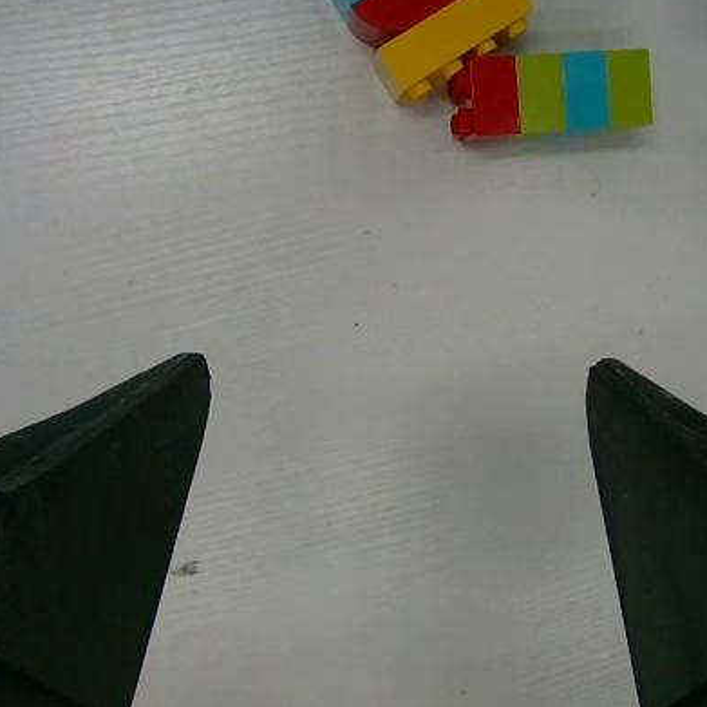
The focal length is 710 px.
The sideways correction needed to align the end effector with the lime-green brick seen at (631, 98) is 0.09 m to the right.
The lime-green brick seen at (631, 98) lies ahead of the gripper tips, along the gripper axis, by 0.16 m.
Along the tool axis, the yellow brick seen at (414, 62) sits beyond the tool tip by 0.16 m.
